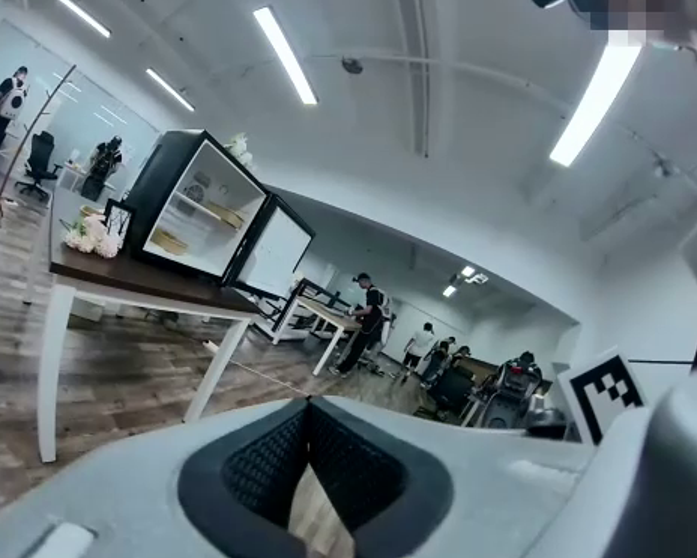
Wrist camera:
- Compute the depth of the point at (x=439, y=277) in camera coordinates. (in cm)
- about 610.1 cm
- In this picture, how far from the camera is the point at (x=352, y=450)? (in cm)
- about 7.3 cm
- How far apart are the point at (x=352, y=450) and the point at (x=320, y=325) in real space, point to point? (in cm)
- about 452.0 cm
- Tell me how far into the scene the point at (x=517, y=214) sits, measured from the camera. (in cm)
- about 292.4 cm
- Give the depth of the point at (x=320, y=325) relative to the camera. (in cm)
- about 447.3 cm
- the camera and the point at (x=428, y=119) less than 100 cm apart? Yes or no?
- no
